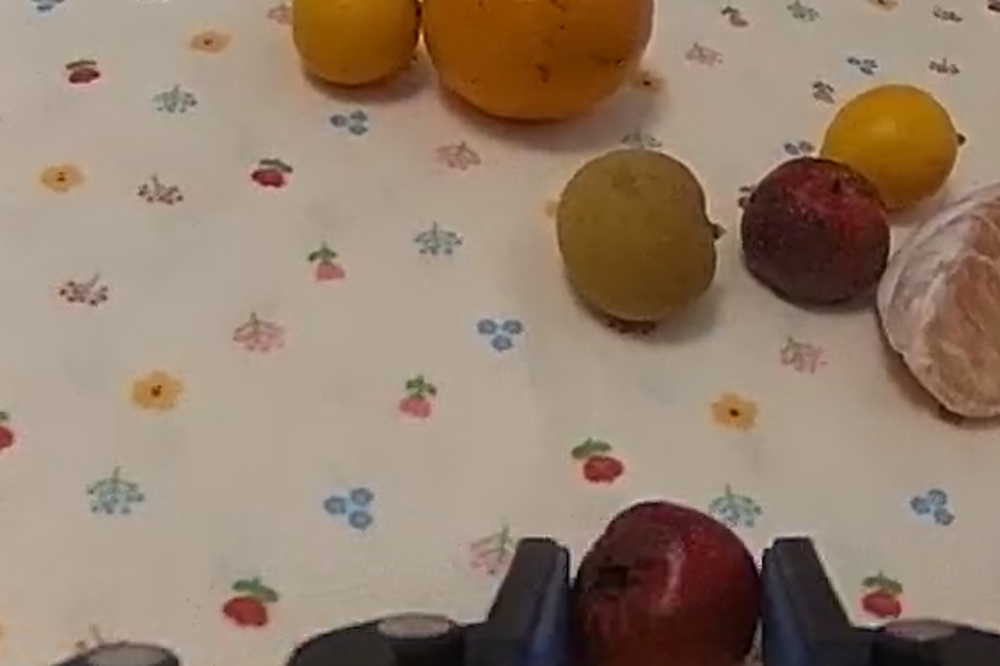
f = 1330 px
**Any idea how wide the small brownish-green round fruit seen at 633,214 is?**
About 2.4 cm

